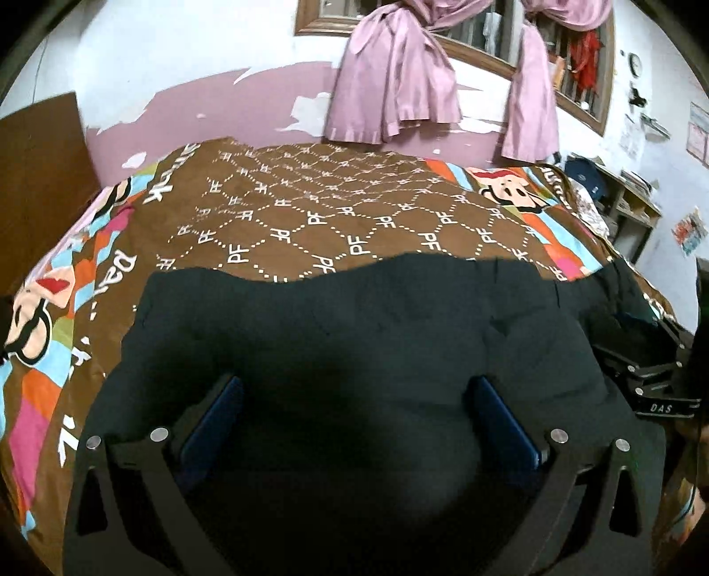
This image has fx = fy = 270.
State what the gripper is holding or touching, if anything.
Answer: The gripper is touching a piece of black fabric.
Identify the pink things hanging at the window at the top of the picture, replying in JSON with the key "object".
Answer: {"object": "curtains"}
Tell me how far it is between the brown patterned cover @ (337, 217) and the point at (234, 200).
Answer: 233 mm.
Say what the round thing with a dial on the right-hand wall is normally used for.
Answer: telling the time
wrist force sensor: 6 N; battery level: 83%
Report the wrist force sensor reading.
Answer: 6 N
